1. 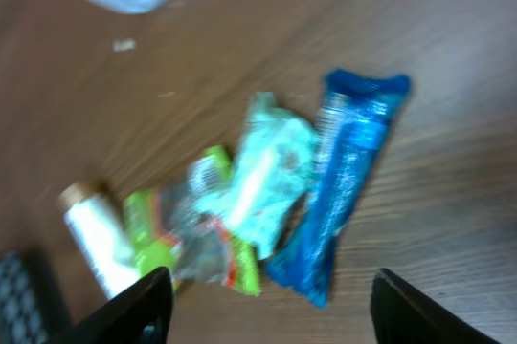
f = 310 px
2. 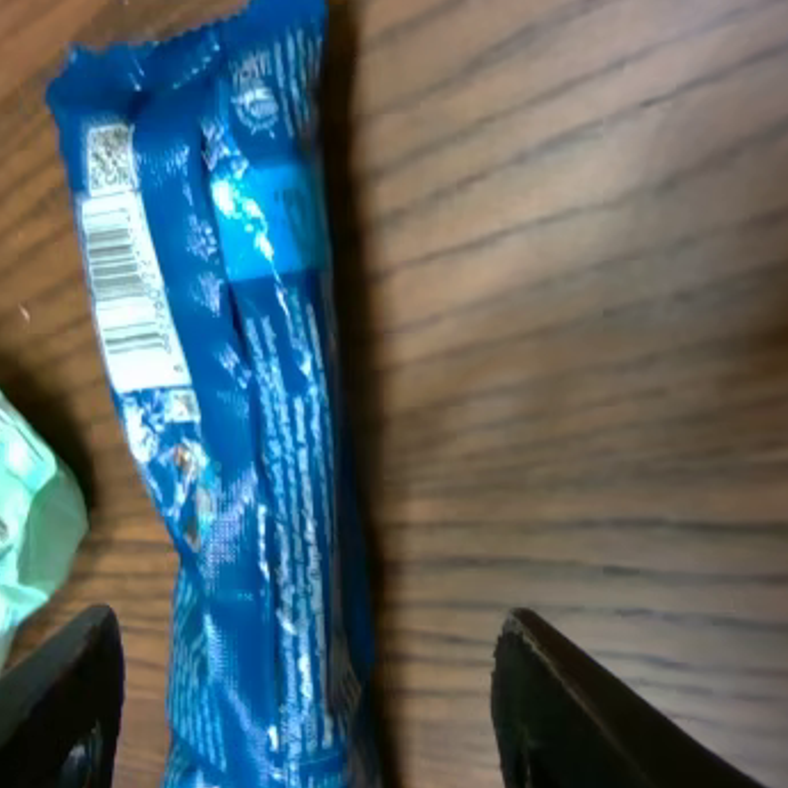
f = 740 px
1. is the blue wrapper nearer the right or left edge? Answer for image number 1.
Right.
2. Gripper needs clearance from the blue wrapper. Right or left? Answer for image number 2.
Right.
